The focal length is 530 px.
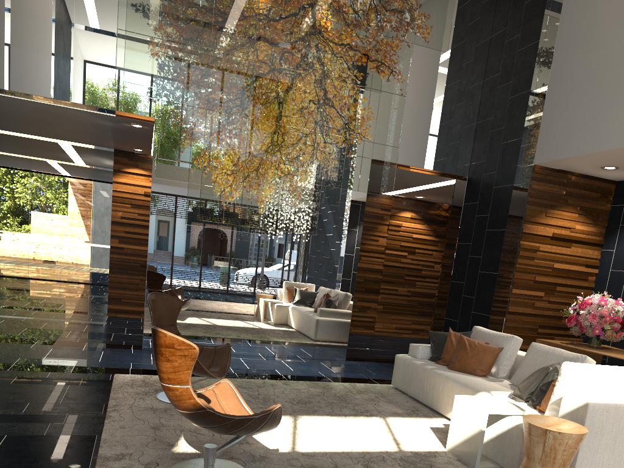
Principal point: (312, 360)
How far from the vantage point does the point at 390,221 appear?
1049 cm

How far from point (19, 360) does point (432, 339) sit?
4426mm

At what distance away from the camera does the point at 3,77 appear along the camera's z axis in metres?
5.68

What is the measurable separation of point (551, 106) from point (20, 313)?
8.12m

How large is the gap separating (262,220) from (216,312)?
5.02 feet

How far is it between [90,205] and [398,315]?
30.1 feet

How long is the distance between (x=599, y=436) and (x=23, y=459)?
3712 mm

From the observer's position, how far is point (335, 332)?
7.48 metres

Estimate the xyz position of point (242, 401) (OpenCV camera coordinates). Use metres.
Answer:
(-0.47, 0.28, 3.54)

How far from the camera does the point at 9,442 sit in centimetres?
340

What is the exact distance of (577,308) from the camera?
20.0 feet

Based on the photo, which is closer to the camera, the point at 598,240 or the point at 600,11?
the point at 600,11

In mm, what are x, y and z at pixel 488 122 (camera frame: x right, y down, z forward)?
(2416, -3252, 7196)

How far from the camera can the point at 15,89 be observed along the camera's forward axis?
5739 mm

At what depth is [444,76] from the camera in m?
7.16

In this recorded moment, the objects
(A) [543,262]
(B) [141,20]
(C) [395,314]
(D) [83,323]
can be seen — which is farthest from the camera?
(C) [395,314]

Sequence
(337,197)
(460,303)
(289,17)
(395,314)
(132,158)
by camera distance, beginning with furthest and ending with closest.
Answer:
(395,314) > (132,158) > (460,303) > (337,197) > (289,17)

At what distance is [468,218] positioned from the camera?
752cm

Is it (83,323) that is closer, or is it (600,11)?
(600,11)

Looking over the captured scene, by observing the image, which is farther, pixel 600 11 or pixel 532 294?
pixel 532 294

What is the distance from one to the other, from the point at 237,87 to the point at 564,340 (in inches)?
202

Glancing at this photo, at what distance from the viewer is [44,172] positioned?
45.0 feet

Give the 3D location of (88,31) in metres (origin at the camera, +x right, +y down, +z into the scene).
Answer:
(-2.48, -3.65, 5.83)
